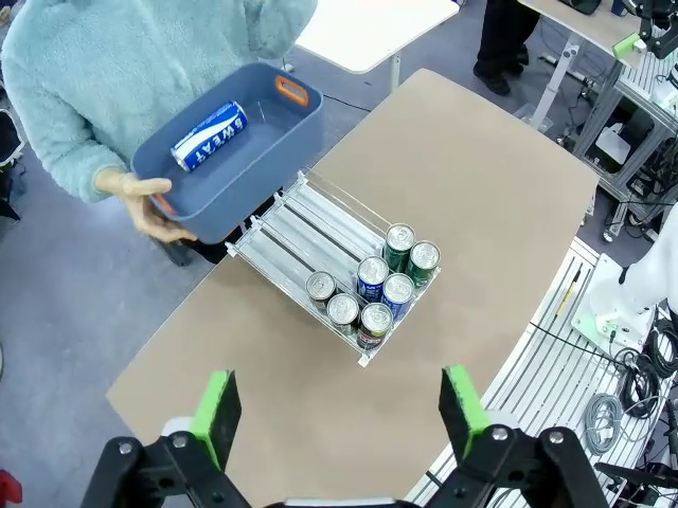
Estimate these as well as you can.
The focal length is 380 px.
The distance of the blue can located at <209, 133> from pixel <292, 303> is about 36 centimetres.
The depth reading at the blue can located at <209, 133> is 61 centimetres.
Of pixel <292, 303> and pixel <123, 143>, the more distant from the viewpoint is pixel <292, 303>.
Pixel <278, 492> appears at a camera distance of 62 centimetres.
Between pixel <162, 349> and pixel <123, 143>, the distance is 43 centimetres.
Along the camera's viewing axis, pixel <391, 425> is 66 centimetres out.
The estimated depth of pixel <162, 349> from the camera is 73 centimetres.
